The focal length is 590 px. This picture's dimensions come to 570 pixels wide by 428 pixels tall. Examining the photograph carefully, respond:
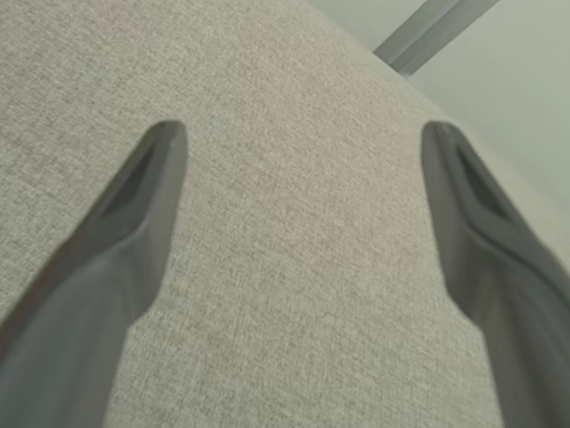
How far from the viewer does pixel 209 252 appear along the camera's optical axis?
230 millimetres

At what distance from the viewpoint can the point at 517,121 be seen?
0.824 meters

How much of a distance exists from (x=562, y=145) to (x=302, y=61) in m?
0.623

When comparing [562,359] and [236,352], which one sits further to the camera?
[236,352]

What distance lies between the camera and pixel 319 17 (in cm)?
41.5

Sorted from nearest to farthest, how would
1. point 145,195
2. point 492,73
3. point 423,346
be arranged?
point 145,195
point 423,346
point 492,73

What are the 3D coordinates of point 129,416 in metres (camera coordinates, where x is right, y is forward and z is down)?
(-0.046, 0.186, 0.059)

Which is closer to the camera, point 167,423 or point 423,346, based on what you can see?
point 167,423

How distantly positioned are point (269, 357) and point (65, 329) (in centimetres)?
16.1

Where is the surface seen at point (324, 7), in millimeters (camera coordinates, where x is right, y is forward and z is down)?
(52, 732, -265)

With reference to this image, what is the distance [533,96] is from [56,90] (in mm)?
724

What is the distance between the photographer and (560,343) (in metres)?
0.070

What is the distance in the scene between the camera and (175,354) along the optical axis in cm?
20.3

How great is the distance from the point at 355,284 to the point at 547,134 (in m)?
0.674

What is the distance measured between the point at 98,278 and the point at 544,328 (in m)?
0.054

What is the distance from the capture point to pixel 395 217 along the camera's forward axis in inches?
12.60

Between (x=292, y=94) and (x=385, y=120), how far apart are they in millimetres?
86

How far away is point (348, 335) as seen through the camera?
0.837 feet

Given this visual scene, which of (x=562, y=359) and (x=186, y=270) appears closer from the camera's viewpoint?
(x=562, y=359)

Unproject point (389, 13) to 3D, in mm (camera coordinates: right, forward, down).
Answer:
(136, 730, -256)

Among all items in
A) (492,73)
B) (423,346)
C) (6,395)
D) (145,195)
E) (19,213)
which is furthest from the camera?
(492,73)

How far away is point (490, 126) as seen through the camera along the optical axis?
0.834 meters

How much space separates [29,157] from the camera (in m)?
0.201
